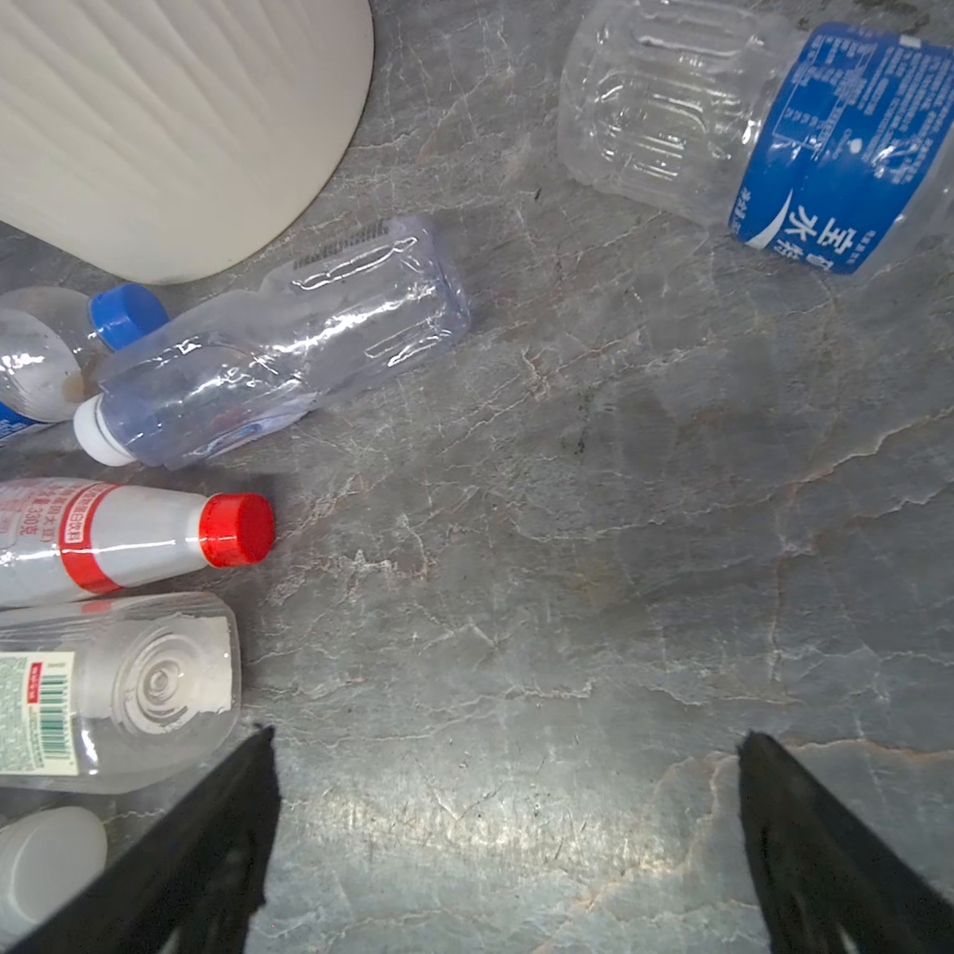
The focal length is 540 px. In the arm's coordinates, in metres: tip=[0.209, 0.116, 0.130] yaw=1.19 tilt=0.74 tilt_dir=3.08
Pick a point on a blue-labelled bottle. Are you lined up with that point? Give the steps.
Blue-labelled bottle: at (833, 140)
Going straight down, the gripper lands at: (587, 669)
Error right in the image ~ 0.087 m
Error up in the image ~ 0.150 m
Image right, in the arm's axes = (cos(yaw), sin(yaw)) = (cos(1.19), sin(1.19)) = (0.372, 0.928)
Image up, in the arm's axes = (-sin(yaw), cos(yaw)) = (-0.928, 0.372)
Move = error right * image right + error up * image up = 0.087 * (0.372, 0.928) + 0.150 * (-0.928, 0.372) = (-0.107, 0.137) m
Goal = tip + move = (0.209, 0.116) + (-0.107, 0.137) = (0.102, 0.253) m
Length of the move = sqrt((-0.107)**2 + 0.137**2) = 0.174 m
Lined up (within 0.02 m)? 0.174 >= 0.02, so no
